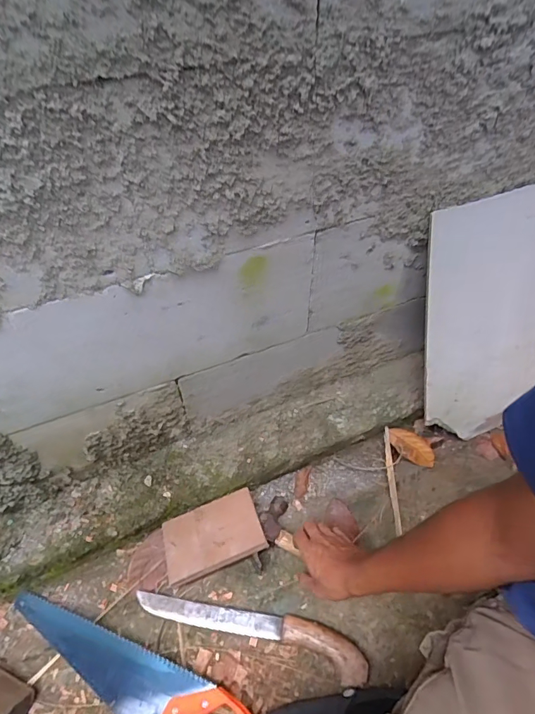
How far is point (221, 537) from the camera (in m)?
0.709
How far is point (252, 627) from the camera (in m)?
0.628
